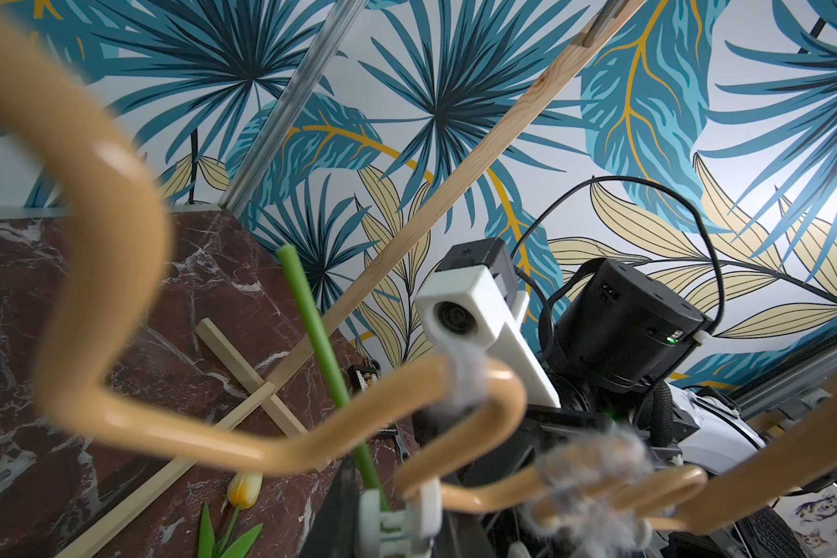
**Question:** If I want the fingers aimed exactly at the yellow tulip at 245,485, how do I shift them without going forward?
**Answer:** 0.167 metres to the left, 0.267 metres down.

